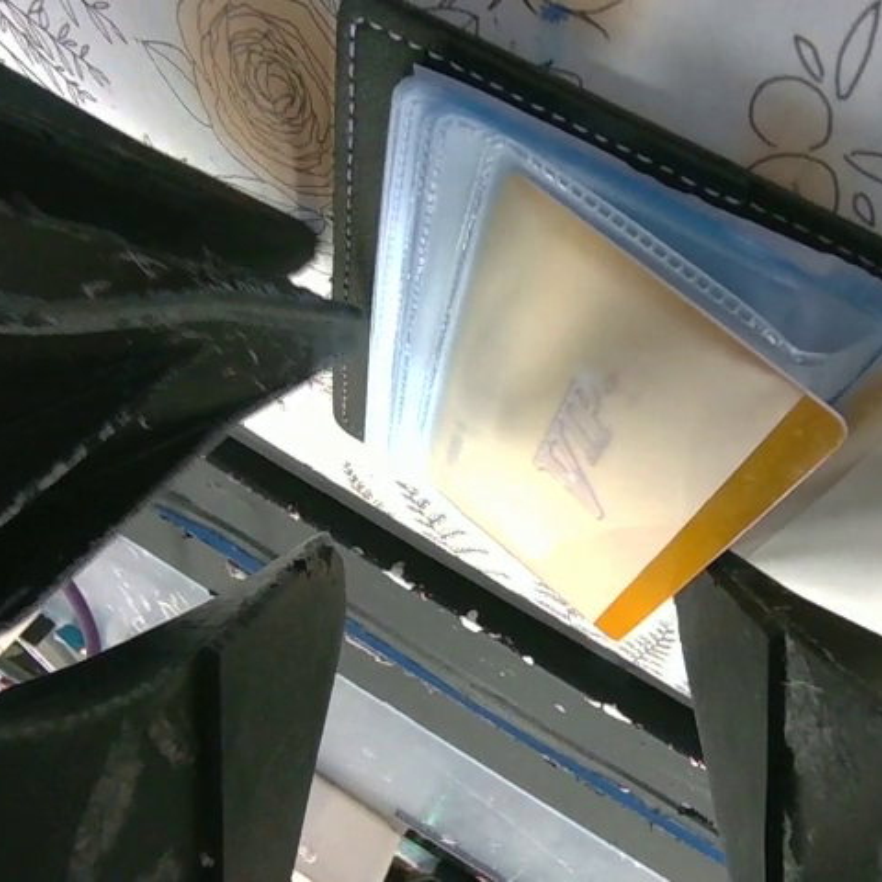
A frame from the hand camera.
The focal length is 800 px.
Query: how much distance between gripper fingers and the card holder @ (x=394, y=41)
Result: The gap is 8.6 cm.
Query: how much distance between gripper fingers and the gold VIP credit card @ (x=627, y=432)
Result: The gap is 4.1 cm.
